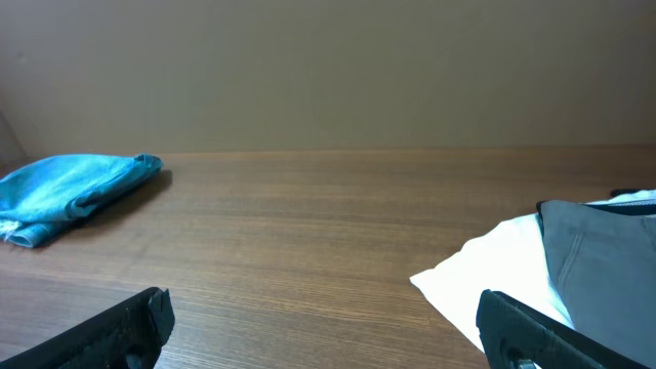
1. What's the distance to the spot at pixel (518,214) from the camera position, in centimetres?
40.1 cm
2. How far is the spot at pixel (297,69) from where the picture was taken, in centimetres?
57.4 cm
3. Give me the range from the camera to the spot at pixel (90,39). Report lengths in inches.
25.3 in
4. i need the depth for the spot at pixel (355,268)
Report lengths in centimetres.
36.0 cm
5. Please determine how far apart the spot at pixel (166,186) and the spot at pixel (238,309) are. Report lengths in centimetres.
35.5 cm
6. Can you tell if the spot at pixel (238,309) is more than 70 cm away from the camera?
no
